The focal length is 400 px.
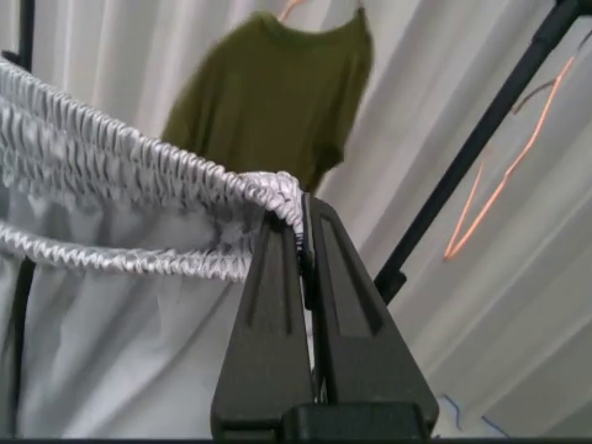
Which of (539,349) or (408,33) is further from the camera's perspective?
(539,349)

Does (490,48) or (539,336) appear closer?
(490,48)

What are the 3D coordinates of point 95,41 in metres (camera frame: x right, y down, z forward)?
(-0.659, -0.595, 1.252)

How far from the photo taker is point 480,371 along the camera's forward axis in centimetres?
128.7

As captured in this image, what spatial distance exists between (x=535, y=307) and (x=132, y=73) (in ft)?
4.66

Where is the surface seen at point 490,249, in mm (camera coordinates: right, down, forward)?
(534, 77, 1143)

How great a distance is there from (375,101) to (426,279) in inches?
21.47

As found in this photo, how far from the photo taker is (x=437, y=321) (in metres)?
1.29

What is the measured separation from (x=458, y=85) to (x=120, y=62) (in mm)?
1018

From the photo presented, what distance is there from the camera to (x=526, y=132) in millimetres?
991

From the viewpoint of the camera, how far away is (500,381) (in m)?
1.26

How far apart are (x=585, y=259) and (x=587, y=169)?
0.775ft

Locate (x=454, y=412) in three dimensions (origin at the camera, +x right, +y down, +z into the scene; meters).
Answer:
(0.530, 0.642, 1.376)

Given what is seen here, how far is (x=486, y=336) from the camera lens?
122.5cm

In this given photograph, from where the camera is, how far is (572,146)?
995 mm

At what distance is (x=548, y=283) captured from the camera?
1.11 meters

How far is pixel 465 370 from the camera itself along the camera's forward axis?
4.274 ft

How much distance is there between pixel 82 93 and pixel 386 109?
1.04 m

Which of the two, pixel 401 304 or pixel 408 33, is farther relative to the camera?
pixel 401 304

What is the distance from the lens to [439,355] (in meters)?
1.31

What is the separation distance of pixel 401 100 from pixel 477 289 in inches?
23.08
